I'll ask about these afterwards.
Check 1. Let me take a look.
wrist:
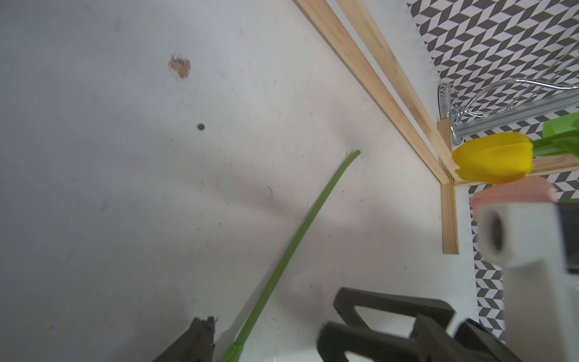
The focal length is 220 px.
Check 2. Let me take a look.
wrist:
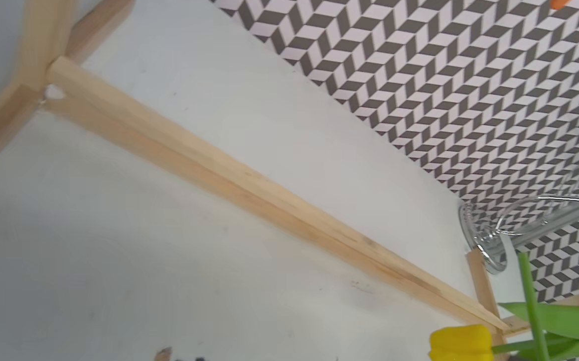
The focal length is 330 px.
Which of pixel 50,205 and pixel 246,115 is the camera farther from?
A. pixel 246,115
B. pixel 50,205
A

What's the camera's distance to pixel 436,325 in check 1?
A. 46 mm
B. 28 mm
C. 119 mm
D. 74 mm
D

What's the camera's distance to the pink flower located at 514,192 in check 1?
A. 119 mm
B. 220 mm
A

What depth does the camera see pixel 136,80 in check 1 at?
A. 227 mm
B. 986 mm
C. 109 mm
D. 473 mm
C

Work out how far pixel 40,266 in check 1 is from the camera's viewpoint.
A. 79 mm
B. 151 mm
A

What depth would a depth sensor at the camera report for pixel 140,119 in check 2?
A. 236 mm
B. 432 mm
A

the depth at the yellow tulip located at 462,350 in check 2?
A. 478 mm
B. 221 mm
B

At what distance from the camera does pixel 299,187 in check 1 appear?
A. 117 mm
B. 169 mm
B

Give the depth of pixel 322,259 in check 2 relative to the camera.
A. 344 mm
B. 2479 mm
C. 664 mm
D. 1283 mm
A

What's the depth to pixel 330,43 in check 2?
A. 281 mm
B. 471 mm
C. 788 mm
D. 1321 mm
B

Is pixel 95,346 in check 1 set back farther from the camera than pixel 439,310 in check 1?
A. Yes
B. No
B

